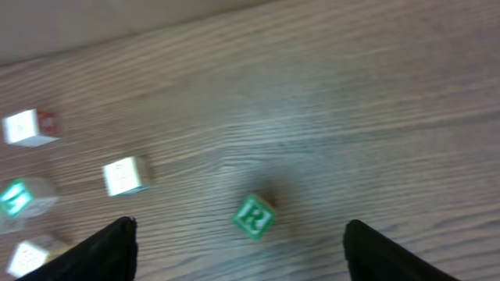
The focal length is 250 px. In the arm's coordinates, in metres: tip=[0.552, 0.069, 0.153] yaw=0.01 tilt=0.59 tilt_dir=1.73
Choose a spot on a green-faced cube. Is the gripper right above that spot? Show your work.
Green-faced cube: pixel (254, 218)
Going straight down, the gripper lands at: (262, 202)
Offset right in the picture ≈ -0.007 m
Offset up in the picture ≈ -0.014 m
Picture right, in the arm's axes = (cos(yaw), sin(yaw)) = (cos(0.01), sin(0.01)) = (1.000, 0.010)
Picture up, in the arm's axes = (-sin(yaw), cos(yaw)) = (-0.010, 1.000)
Move = offset right · picture right + offset up · picture up = -0.007 · (1.000, 0.010) + (-0.014) · (-0.010, 1.000) = (-0.007, -0.014) m
Goal = tip + move = (0.552, 0.069) + (-0.007, -0.014) = (0.545, 0.055) m
Distance to move = √((-0.007)² + (-0.014)²) = 0.016 m
Lined up (within 0.02 m)? 0.016 < 0.02, so yes
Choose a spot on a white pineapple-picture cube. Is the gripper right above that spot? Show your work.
White pineapple-picture cube: pixel (30, 127)
Going straight down, the gripper lands at: (262, 202)
Offset right in the picture ≈ -0.240 m
Offset up in the picture ≈ 0.069 m
Picture right, in the arm's axes = (cos(yaw), sin(yaw)) = (cos(0.01), sin(0.01)) = (1.000, 0.010)
Picture up, in the arm's axes = (-sin(yaw), cos(yaw)) = (-0.010, 1.000)
Move = offset right · picture right + offset up · picture up = -0.240 · (1.000, 0.010) + 0.069 · (-0.010, 1.000) = (-0.241, 0.067) m
Goal = tip + move = (0.552, 0.069) + (-0.241, 0.067) = (0.311, 0.136) m
Distance to move = √((-0.241)² + 0.067²) = 0.250 m
Lined up (within 0.02 m)? 0.250 ≥ 0.02, so no
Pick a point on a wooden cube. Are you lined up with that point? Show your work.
Wooden cube: pixel (28, 196)
Going straight down, the gripper lands at: (262, 202)
Offset right in the picture ≈ -0.231 m
Offset up in the picture ≈ 0.000 m
Picture right, in the arm's axes = (cos(yaw), sin(yaw)) = (cos(0.01), sin(0.01)) = (1.000, 0.010)
Picture up, in the arm's axes = (-sin(yaw), cos(yaw)) = (-0.010, 1.000)
Move = offset right · picture right + offset up · picture up = -0.231 · (1.000, 0.010) + 0.000 · (-0.010, 1.000) = (-0.231, -0.002) m
Goal = tip + move = (0.552, 0.069) + (-0.231, -0.002) = (0.321, 0.067) m
Distance to move = √((-0.231)² + (-0.002)²) = 0.231 m
Lined up (within 0.02 m)? 0.231 ≥ 0.02, so no
